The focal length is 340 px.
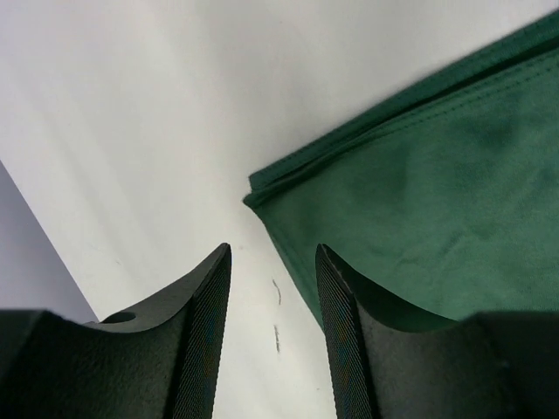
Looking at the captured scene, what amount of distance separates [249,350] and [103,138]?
0.185 metres

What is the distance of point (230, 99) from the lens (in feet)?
0.590

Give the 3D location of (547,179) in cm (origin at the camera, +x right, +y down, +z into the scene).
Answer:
(10.7, -1.3, 13.5)

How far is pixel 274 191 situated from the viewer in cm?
19.2

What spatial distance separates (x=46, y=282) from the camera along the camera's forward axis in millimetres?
335

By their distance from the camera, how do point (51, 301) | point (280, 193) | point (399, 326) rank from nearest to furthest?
point (399, 326), point (280, 193), point (51, 301)

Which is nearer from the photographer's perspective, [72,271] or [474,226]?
[474,226]

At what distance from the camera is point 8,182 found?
1.046 ft

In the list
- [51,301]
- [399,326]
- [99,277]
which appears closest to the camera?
[399,326]

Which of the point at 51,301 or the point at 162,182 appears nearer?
the point at 162,182

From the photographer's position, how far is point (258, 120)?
0.585 feet

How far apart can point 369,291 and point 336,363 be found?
0.087 feet

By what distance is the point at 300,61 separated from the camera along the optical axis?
158mm

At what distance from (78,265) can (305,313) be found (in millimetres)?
222

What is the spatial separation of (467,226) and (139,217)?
0.689ft

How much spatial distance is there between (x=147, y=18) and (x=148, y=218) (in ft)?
0.420

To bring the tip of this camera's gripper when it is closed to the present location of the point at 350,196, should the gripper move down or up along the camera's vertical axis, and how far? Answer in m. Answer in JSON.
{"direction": "up", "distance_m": 0.026}

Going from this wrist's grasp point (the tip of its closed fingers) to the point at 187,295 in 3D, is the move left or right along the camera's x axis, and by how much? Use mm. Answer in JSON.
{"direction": "left", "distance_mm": 21}

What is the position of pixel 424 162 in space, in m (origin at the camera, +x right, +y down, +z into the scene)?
(0.065, -0.022, 0.153)

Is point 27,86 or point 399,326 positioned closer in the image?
point 399,326

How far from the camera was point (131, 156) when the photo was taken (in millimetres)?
226

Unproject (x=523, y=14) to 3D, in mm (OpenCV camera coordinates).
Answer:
(86, -70, 120)

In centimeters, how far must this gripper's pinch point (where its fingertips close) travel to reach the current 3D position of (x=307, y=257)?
5.6

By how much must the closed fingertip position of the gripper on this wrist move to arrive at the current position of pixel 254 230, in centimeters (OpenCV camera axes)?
(-1.2, -0.6, 6.1)

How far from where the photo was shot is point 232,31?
0.165m

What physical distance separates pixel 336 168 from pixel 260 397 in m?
0.209

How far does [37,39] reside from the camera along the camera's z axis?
219mm
